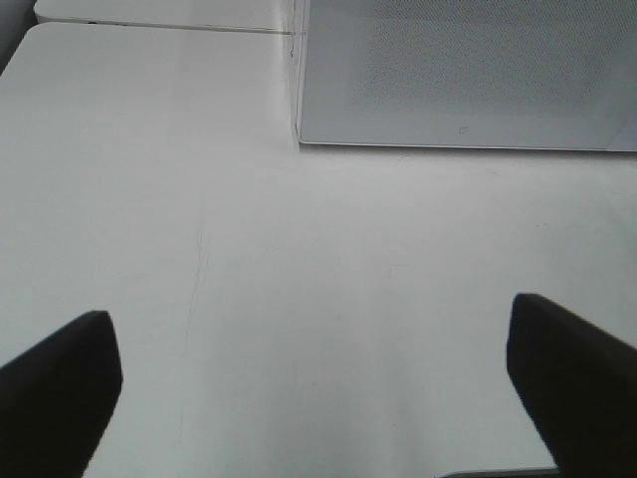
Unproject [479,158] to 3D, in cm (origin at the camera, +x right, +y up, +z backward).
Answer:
(18.1, 6.5, -54.9)

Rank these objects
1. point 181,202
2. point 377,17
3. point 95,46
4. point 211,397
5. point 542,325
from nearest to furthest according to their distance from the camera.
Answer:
point 542,325 < point 211,397 < point 377,17 < point 181,202 < point 95,46

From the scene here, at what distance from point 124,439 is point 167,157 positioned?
277 mm

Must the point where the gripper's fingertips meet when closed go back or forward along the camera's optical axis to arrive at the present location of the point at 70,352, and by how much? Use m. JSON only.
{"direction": "back", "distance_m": 0.022}

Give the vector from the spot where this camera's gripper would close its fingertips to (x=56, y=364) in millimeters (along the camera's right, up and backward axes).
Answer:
(-49, 4, 27)

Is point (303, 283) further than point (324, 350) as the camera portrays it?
Yes

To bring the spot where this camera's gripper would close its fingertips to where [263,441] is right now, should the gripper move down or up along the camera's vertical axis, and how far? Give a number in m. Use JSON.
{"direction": "down", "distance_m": 0.121}

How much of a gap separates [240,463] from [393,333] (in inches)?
5.93

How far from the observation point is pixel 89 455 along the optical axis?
107 mm

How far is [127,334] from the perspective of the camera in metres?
0.38

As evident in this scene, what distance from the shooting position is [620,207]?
1.698ft

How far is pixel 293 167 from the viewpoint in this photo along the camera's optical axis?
20.30 inches

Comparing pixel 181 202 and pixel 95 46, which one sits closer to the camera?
pixel 181 202

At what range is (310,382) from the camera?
1.204ft

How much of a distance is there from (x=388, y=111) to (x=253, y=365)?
11.13 inches

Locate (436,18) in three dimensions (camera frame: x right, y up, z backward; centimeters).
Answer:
(10.4, 17.2, -42.8)

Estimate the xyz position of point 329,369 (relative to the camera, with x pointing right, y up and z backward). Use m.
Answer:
(0.010, -0.116, -0.375)

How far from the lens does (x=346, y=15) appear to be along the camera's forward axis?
41.8 centimetres

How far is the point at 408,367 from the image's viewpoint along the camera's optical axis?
0.38 meters

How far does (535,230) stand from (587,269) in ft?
0.19

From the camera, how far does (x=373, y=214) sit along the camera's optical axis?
482mm

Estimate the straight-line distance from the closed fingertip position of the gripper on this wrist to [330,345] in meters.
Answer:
0.28

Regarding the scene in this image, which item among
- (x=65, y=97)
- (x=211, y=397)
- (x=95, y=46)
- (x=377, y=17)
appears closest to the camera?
(x=211, y=397)

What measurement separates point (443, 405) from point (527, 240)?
19.5cm

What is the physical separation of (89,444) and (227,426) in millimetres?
256

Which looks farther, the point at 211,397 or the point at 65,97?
the point at 65,97

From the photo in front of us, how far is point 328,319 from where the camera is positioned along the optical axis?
40.3 centimetres
